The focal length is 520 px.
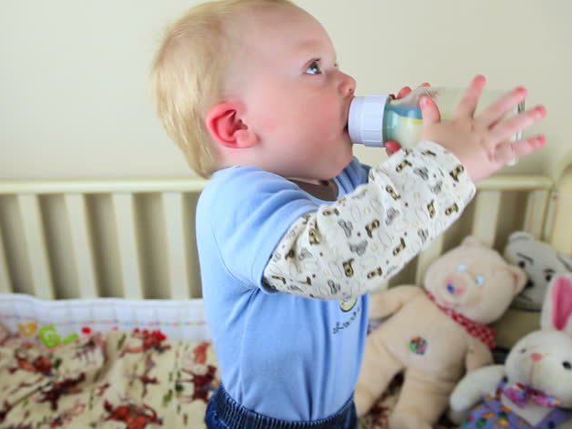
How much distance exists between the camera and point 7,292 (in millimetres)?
1371

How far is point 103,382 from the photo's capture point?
121 centimetres

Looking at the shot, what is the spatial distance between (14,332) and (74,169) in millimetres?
486

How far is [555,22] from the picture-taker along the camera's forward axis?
1163 millimetres

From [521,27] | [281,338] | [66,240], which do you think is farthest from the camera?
[66,240]

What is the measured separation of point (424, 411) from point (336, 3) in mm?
897

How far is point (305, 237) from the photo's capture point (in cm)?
41

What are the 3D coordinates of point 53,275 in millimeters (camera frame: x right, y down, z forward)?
(-661, 174, 1430)

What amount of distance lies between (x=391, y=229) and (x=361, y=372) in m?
0.83

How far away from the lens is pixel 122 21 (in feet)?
3.93

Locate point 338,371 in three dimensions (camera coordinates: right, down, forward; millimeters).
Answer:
(66, 198, 658)

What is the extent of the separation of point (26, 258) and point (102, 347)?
37cm

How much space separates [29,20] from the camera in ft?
3.94

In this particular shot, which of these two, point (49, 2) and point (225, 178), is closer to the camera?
point (225, 178)

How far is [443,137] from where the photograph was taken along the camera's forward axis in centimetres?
45

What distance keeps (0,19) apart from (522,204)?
1352 millimetres

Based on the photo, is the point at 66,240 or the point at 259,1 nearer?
the point at 259,1

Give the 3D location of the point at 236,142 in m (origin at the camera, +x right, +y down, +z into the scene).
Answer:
(-0.05, -0.08, 0.55)

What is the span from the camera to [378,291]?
1321 mm

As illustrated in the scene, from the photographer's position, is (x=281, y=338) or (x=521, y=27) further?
(x=521, y=27)

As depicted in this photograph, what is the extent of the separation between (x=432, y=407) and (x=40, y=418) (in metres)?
0.84

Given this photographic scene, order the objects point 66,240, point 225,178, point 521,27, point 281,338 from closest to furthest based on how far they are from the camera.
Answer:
point 225,178 < point 281,338 < point 521,27 < point 66,240

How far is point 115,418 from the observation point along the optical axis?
1103 mm
